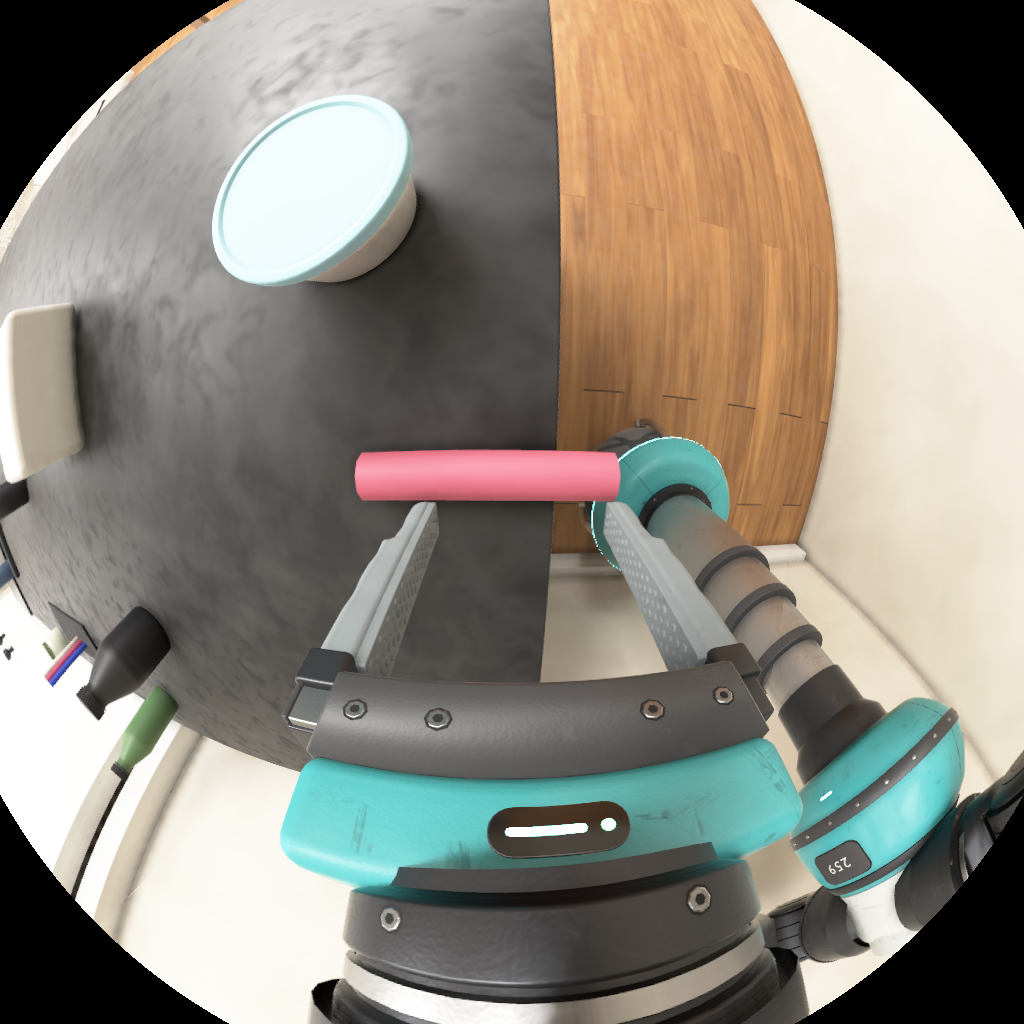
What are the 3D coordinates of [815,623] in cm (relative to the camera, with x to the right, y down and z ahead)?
(101.4, 37.3, 82.8)

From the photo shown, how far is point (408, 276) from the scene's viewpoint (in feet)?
0.509

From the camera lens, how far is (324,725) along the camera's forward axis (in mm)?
47

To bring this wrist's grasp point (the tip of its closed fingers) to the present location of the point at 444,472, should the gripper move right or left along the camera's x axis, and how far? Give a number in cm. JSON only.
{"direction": "left", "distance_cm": 3.9}

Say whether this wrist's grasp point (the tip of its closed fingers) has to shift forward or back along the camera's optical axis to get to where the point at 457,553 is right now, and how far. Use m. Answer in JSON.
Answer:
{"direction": "forward", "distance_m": 0.057}

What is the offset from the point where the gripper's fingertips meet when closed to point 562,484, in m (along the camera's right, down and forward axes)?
(0.021, -0.017, 0.010)

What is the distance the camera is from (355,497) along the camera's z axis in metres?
0.208

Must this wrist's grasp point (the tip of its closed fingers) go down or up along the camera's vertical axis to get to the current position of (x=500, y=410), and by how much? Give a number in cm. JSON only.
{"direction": "up", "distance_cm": 5.9}

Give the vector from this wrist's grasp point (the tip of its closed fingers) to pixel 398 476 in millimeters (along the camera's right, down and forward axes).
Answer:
(-63, -21, 7)

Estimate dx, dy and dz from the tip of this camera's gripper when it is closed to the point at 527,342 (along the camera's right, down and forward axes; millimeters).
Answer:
(4, -93, 5)

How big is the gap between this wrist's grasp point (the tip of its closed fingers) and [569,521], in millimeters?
1024

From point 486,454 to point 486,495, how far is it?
0.070 ft

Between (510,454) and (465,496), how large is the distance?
3.2 centimetres

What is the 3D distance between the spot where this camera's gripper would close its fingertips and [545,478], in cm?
2.5

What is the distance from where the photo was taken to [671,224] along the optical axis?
0.761 meters

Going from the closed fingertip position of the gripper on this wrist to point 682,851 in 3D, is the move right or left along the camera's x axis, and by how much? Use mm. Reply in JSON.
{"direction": "right", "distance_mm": 16}

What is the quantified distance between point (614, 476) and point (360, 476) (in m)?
0.133

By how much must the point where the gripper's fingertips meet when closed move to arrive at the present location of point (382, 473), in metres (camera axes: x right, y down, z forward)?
(-0.072, -0.023, 0.007)

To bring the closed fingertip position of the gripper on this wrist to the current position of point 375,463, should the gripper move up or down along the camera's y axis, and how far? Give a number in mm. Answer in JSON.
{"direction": "up", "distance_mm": 29}

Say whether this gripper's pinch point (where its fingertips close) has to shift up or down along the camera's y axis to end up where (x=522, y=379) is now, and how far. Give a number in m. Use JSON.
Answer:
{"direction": "up", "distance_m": 0.074}
